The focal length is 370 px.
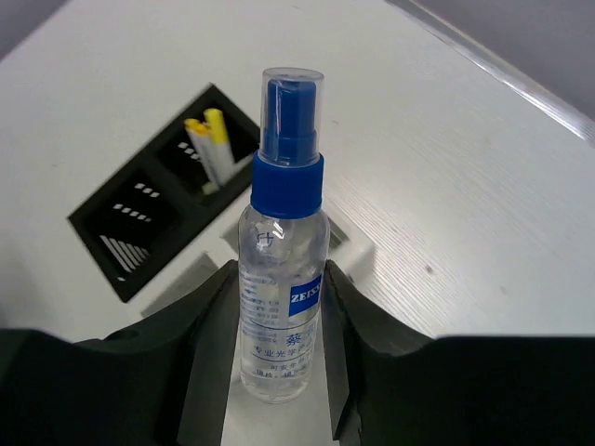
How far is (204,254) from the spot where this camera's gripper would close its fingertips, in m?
0.168

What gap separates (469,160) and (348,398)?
1.303 feet

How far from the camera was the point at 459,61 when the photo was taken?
1.438 feet

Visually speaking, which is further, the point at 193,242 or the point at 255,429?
the point at 255,429

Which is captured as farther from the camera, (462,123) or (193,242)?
(462,123)

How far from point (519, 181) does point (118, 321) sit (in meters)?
0.490

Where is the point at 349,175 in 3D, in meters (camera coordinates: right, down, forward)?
(0.060, -0.063, 0.430)

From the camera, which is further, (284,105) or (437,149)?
(437,149)

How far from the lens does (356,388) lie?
6.3 centimetres

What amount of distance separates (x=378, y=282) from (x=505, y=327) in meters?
0.130

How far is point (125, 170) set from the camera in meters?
0.338

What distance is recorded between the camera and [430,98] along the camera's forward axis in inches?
17.09

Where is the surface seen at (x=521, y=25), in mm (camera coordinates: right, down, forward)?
(245, -223, 394)

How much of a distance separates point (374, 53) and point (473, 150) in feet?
0.590

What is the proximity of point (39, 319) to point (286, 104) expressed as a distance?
515 millimetres

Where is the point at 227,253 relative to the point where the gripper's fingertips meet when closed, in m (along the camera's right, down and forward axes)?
(-0.051, 0.003, 0.147)

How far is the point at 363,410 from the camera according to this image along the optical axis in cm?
6.3

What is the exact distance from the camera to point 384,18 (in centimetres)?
47.6

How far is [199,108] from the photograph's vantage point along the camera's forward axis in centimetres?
34.0

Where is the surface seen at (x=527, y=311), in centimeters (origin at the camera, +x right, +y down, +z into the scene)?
(22.8, 8.2, 35.7)

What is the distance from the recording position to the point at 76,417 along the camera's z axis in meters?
0.042

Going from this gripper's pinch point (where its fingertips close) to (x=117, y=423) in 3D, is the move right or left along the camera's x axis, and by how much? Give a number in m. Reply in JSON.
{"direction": "left", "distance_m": 0.020}

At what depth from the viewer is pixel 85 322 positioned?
1.480 feet

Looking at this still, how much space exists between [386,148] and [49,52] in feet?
1.861

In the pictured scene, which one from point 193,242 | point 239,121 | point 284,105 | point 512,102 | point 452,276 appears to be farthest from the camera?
point 512,102

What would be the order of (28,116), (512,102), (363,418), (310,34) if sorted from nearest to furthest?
(363,418)
(512,102)
(310,34)
(28,116)

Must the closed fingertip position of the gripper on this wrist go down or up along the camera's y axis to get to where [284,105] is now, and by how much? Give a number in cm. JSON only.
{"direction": "up", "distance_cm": 5.1}
